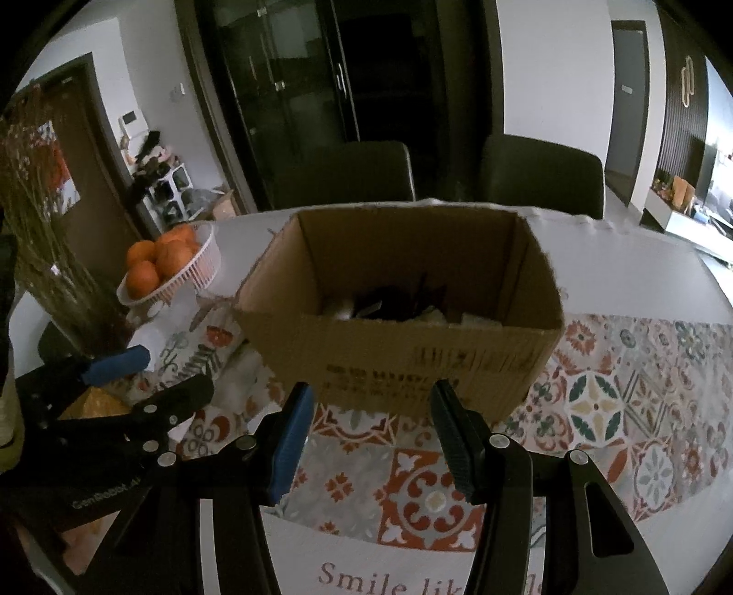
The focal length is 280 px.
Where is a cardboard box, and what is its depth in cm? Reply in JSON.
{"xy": [484, 252], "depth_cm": 26.9}
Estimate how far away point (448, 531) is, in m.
0.19
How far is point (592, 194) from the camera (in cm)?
54.0
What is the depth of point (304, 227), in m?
0.29
